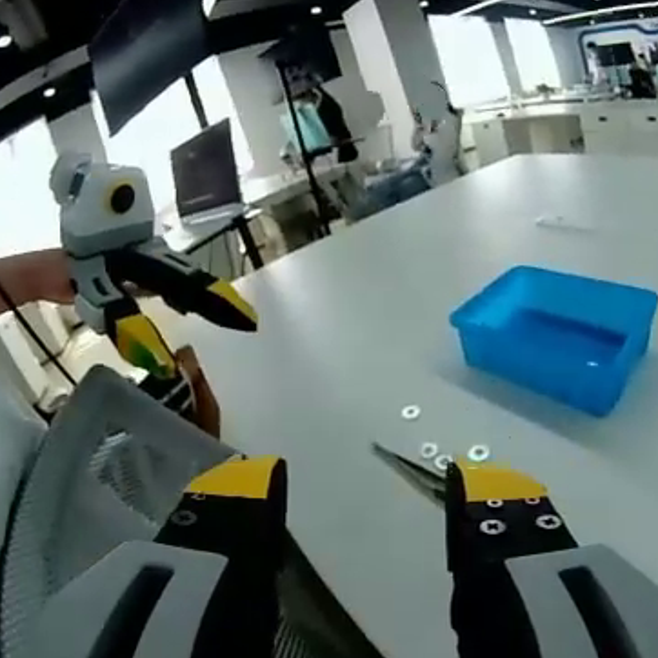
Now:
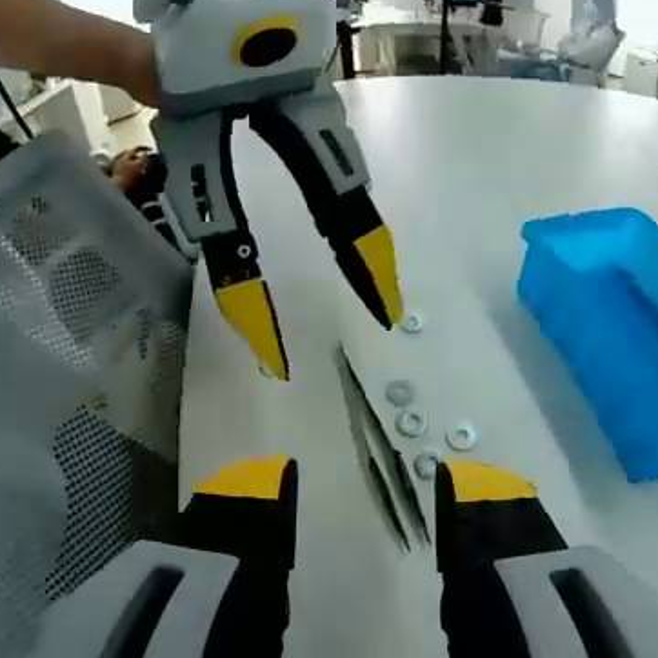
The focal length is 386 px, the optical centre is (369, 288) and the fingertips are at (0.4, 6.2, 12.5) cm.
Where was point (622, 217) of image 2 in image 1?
[512, 276]
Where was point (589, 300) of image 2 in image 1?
[515, 340]
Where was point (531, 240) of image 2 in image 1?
[459, 325]
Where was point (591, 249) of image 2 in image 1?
[502, 309]
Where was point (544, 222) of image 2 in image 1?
[462, 308]
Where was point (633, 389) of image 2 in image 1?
[569, 371]
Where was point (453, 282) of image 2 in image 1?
[421, 377]
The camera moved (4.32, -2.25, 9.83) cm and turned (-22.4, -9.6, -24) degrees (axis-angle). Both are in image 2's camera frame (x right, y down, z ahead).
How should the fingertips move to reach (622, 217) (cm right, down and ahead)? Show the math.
Same point in image 1: (512, 276)
Lens distortion: too large to triangulate
Estimated depth ≈ 23.7 cm
Right of the camera ≈ 18.7 cm
Down from the camera ≈ -5.3 cm
Offset = (right, down, depth) - fingertips = (18.7, -5.3, 23.7) - (0.4, 6.2, 12.5) = (18.3, -11.5, 11.2) cm
Is that point where the fingertips would close? no
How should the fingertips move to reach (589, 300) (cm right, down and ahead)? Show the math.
Same point in image 1: (515, 340)
Lens distortion: too large to triangulate
Estimated depth ≈ 17.5 cm
Right of the camera ≈ 11.3 cm
Down from the camera ≈ 0.6 cm
Offset = (right, down, depth) - fingertips = (11.3, 0.6, 17.5) - (0.4, 6.2, 12.5) = (10.9, -5.6, 5.0) cm
Is that point where the fingertips would close? no
